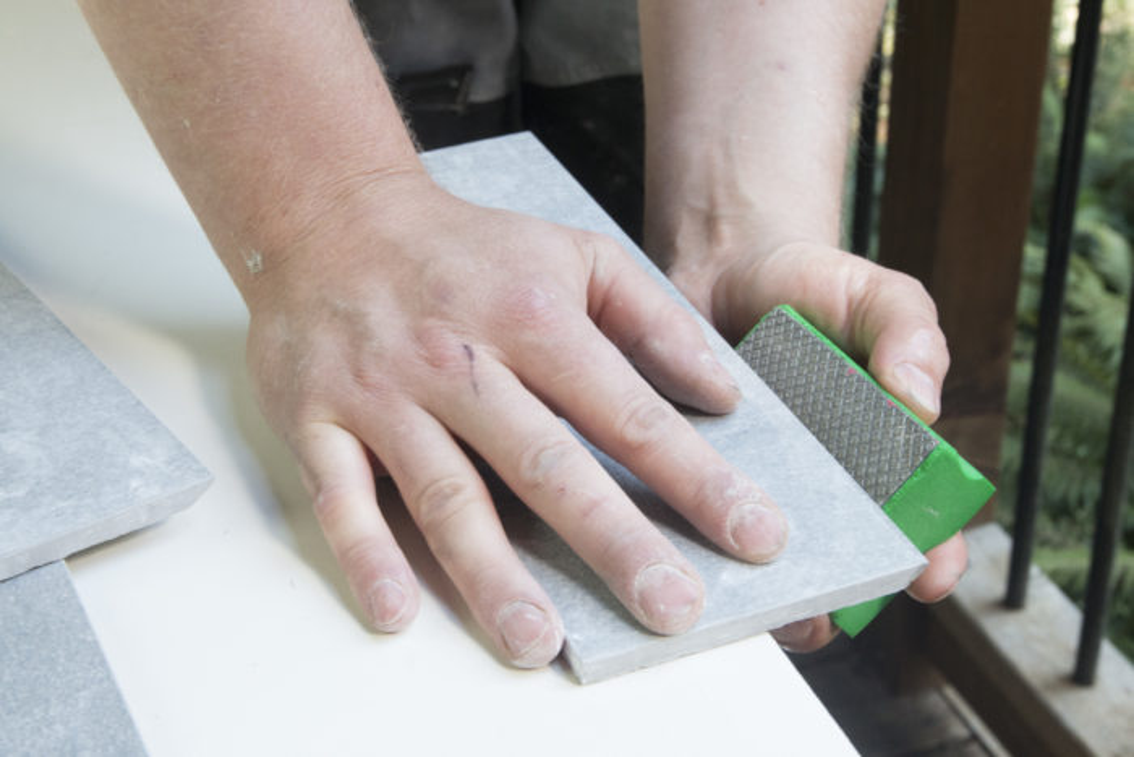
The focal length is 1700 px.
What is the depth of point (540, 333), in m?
0.52
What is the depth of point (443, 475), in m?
0.51
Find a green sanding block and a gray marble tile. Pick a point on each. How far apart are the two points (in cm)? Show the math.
Green sanding block: at (867, 438), depth ≈ 51.3 cm
Gray marble tile: at (746, 436), depth ≈ 52.1 cm
Gap across the image ≈ 3.6 cm
Depth gap = 52.1 - 51.3 = 0.8 cm
Distance = √(gap across the image² + depth gap²) = √(3.6² + 0.8²) = 3.7 cm
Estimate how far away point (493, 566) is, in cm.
47.5
